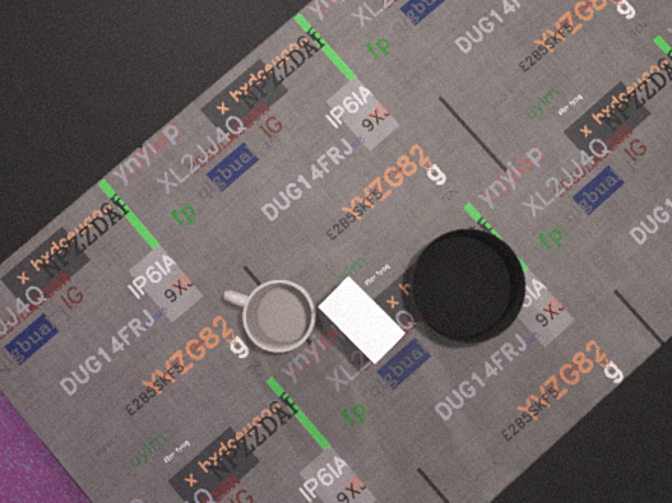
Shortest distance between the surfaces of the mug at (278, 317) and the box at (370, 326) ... 0.3 inches
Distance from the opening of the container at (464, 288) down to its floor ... 2.8 inches
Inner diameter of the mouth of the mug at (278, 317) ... 2.5 inches
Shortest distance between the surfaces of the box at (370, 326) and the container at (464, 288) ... 0.8 inches
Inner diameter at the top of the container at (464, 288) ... 4.3 inches
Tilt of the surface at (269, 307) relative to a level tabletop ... 0 degrees
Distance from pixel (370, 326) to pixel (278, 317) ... 6.2 inches
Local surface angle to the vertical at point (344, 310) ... 90 degrees
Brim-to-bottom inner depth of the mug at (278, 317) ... 2.4 inches
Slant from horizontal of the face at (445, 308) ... 0 degrees
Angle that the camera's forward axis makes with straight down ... 4 degrees
